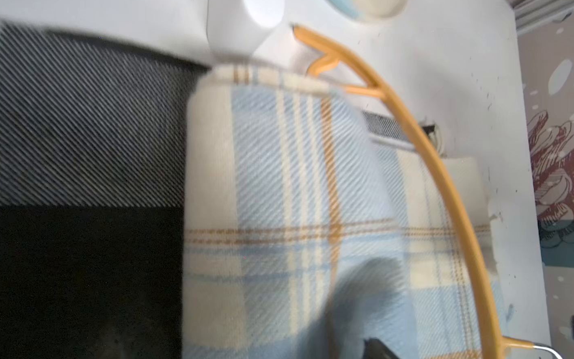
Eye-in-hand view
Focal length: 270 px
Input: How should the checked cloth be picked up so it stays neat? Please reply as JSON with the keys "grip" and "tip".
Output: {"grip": "gentle pinch through all the layers", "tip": "lift slowly and keep the layers together"}
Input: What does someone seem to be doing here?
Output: Folding or arranging cloth
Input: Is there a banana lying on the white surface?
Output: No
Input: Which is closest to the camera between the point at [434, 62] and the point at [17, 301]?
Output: The point at [17, 301]
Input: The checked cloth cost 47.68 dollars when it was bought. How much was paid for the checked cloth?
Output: 47.68 dollars
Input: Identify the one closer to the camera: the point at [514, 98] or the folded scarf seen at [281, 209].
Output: The folded scarf seen at [281, 209]
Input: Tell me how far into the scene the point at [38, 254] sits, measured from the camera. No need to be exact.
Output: 98 millimetres
